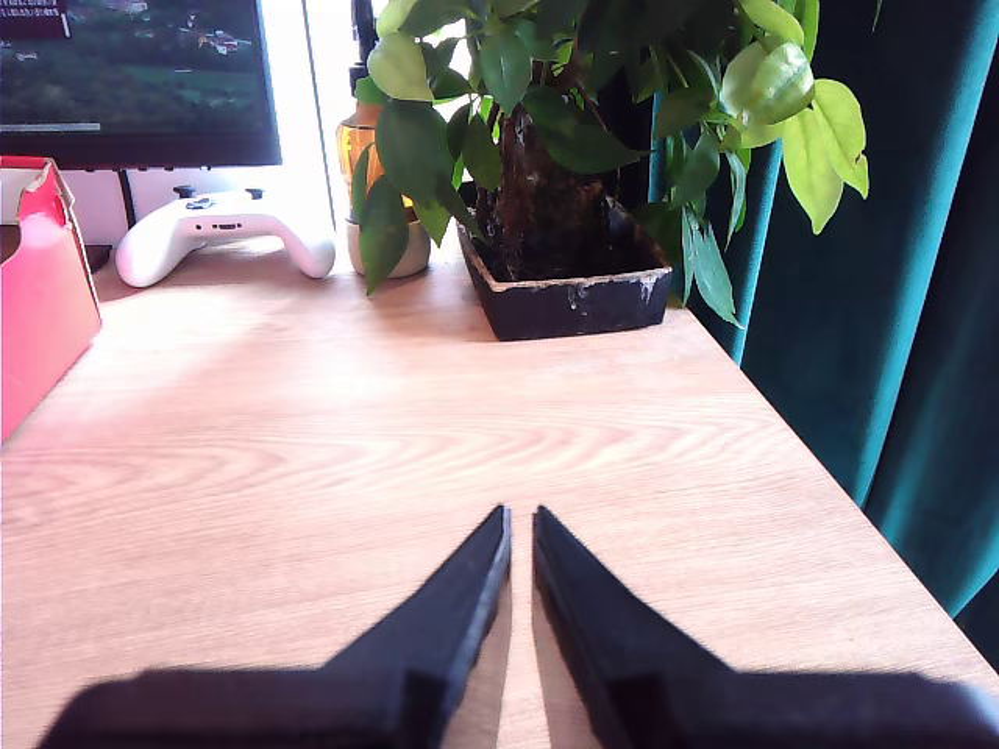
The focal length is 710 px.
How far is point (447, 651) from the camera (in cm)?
8.1
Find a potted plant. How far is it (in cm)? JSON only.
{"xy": [545, 189], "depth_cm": 48.8}
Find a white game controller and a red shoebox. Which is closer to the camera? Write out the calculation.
White game controller: pixel (219, 236), depth ~ 54.6 cm
Red shoebox: pixel (38, 295), depth ~ 38.8 cm
Depths: 38.8 < 54.6
Closer to the camera: red shoebox
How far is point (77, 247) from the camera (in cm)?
43.2
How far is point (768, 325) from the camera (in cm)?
68.1
